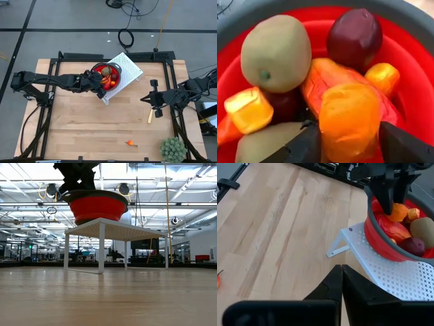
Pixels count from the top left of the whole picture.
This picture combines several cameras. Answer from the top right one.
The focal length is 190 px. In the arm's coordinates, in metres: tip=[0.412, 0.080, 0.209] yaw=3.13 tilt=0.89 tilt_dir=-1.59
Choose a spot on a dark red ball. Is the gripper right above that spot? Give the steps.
Dark red ball: at (354, 37)
Spot straight below the gripper: (349, 128)
Offset right in the image ≈ 0.006 m
Offset up in the image ≈ 0.068 m
Image right, in the arm's axes = (cos(yaw), sin(yaw)) = (cos(3.13), sin(3.13)) = (-1.000, 0.012)
Image up, in the arm's axes = (-sin(yaw), cos(yaw)) = (-0.012, -1.000)
Move = offset right · image right + offset up · image up = 0.006 · (-1.000, 0.012) + 0.068 · (-0.012, -1.000) = (-0.007, -0.068) m
Goal = tip + move = (0.412, 0.080) + (-0.007, -0.068) = (0.405, 0.012) m
Length of the move = √((-0.007)² + (-0.068)²) = 0.068 m
Lined up (within 0.02 m)? 0.068 ≥ 0.02, so no
